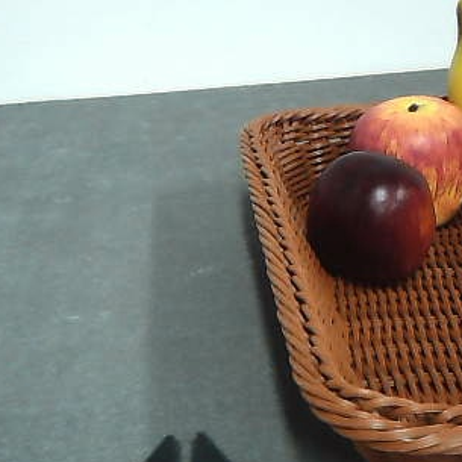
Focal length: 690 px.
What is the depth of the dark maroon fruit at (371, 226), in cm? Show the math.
Actual span ~ 6.4 cm
Edge pixels: (371, 152), (371, 280)
Span in pixels = 280 - 152 = 128 px
Distance from the camera = focal length * actual span / span in pixels = 690 * 6.4 / 128 = 34.5 cm
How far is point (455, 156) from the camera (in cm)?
36.8
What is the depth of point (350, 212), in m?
0.33
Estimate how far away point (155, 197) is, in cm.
49.0
